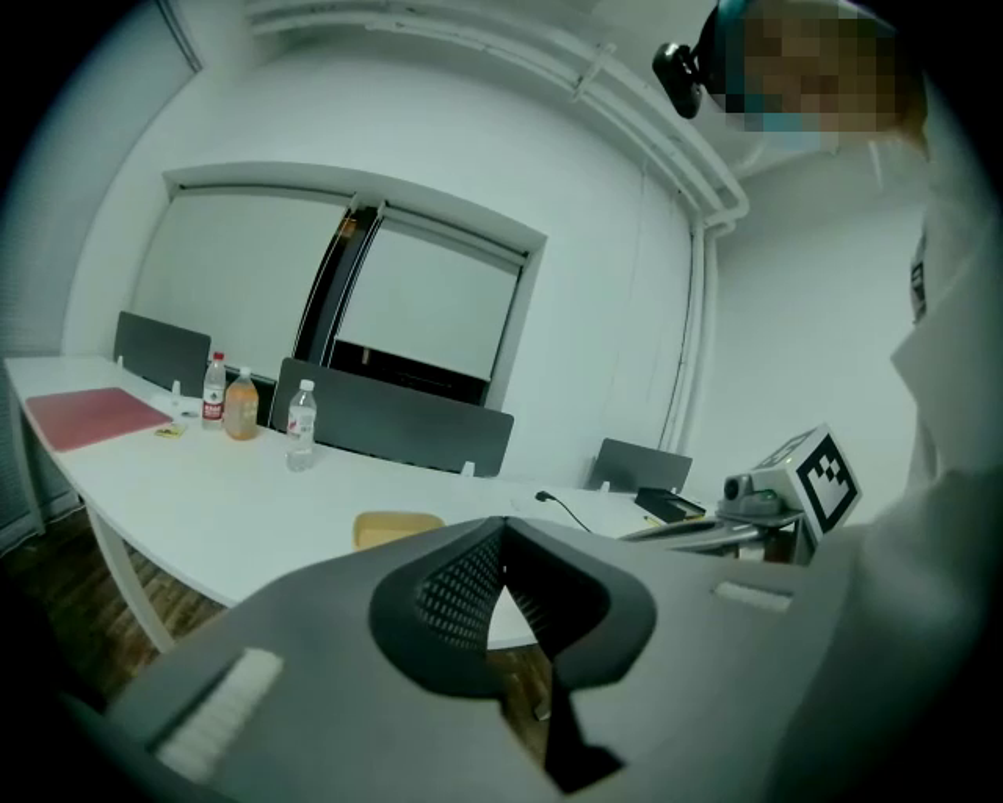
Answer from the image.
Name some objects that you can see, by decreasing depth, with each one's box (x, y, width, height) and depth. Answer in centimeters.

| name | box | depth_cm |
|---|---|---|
| gray desk divider | [586, 439, 107, 53] | 101.9 |
| white window blind | [337, 220, 183, 161] | 97.0 |
| gray desk divider | [271, 359, 243, 118] | 67.7 |
| clear plastic bottle | [287, 380, 30, 92] | 45.9 |
| yellow tray | [353, 511, 92, 39] | 38.0 |

